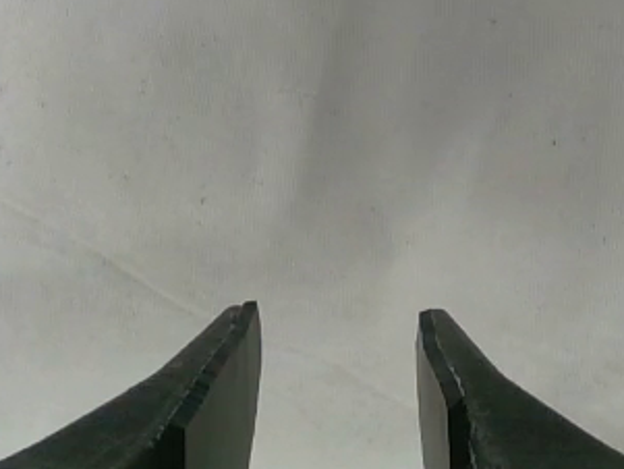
Would point (162, 119) be farther from the viewpoint than point (620, 364)? Write 1 for yes and 0 for no.

0

Distance between point (162, 119) and point (214, 65) please
Give it in metres.

It's about 0.016 metres.

From this vantage point, how far off is point (214, 65) (metres)?

0.160 metres or so.

Quick one: depth of point (552, 395) (metres)?

0.200 metres or so.

How far from the camera would you say point (251, 214) is (metres)?

Roughly 0.178 metres.

Between point (552, 395) and point (253, 117), what's the distance (metres)?

Close to 0.102 metres.

Point (253, 117) is how far from the camera (metres)?

It's roughly 0.166 metres from the lens.

What's the depth of point (415, 289) in this frame (metres)?

Looks like 0.185 metres.

